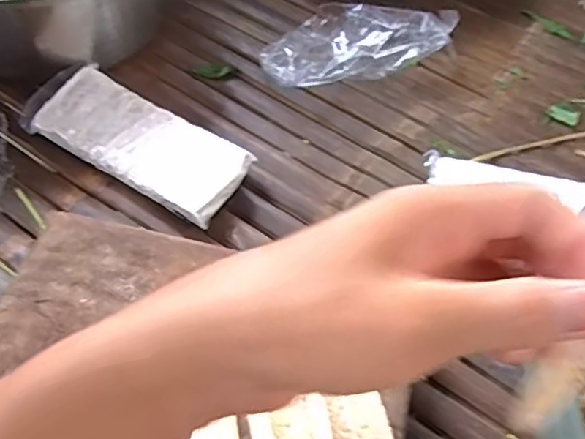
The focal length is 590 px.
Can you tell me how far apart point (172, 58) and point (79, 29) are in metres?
0.103

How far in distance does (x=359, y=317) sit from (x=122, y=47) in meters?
0.512

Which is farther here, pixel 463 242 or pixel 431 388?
pixel 431 388

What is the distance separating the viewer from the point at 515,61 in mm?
657

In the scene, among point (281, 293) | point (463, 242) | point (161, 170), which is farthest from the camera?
point (161, 170)

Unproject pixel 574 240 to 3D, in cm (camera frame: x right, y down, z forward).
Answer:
(9.1, 0.7, 19.0)

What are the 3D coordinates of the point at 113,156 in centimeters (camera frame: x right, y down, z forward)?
(-15.6, -5.5, 51.3)

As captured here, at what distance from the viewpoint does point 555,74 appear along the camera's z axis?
0.645m

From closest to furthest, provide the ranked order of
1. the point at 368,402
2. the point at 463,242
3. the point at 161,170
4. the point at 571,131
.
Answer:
the point at 463,242 < the point at 368,402 < the point at 161,170 < the point at 571,131

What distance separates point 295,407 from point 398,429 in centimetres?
6.6

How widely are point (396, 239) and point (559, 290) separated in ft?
0.160

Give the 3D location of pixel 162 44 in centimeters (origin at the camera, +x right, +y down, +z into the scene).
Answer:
(-13.9, -18.7, 63.0)

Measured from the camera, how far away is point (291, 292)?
0.559 ft

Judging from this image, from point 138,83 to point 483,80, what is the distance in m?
0.365

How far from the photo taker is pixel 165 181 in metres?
0.500

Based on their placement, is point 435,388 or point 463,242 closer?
point 463,242

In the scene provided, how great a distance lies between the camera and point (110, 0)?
1.801ft

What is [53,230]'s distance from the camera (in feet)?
1.475

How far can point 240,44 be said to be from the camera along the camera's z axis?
651mm

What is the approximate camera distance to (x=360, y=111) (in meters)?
0.596

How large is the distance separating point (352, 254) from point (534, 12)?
0.656 metres

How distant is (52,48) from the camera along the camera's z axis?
0.552 m
